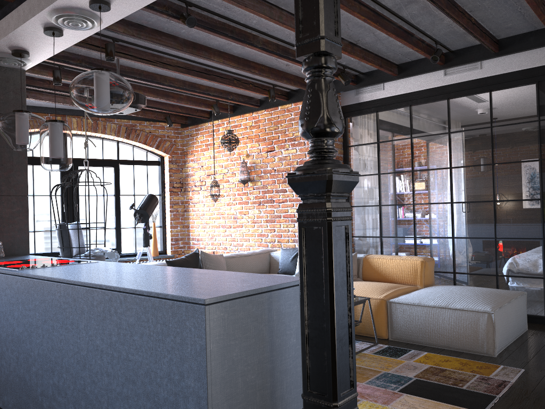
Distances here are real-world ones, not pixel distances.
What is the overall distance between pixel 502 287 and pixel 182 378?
13.2 feet

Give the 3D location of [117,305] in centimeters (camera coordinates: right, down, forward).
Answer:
(-64, 41, 197)

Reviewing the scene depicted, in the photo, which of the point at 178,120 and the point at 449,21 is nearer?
the point at 449,21

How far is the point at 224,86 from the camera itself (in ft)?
19.2

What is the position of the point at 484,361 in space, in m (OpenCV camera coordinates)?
(1.55, 1.13, 3.46)

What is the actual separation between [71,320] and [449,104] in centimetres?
434

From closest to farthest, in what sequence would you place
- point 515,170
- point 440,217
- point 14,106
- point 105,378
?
1. point 105,378
2. point 14,106
3. point 515,170
4. point 440,217

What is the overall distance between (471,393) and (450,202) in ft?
8.56

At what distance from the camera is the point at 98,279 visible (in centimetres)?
221

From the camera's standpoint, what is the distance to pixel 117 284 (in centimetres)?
203

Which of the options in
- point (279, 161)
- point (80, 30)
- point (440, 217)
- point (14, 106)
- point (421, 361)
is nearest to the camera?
point (80, 30)

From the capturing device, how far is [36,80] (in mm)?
5269

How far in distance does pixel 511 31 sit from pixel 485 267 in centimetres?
229

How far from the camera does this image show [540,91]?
4497 millimetres

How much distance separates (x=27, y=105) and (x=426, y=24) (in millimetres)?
5311

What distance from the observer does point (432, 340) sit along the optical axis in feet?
12.6

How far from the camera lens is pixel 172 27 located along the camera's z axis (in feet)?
13.1

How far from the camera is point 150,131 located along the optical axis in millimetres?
7447

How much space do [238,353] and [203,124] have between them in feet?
19.7

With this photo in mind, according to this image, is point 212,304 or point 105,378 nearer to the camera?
point 212,304

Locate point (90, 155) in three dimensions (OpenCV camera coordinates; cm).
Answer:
(-1640, -466, 4246)

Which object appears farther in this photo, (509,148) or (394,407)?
(509,148)

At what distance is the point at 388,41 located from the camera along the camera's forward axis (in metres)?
4.47
